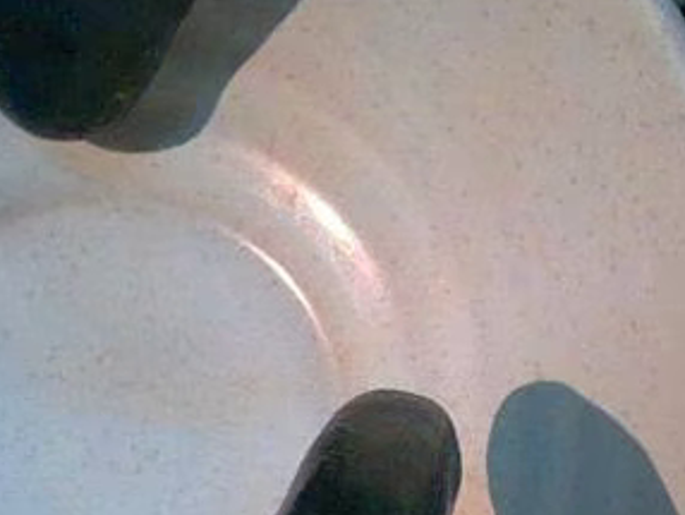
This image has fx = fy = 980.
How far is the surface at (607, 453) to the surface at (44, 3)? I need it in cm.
~9 cm
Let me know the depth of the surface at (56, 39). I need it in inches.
~5 in
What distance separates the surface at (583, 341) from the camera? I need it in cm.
~12 cm
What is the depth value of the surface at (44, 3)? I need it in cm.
~13 cm
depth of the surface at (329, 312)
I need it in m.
~0.14 m
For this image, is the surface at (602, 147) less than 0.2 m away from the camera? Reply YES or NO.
YES
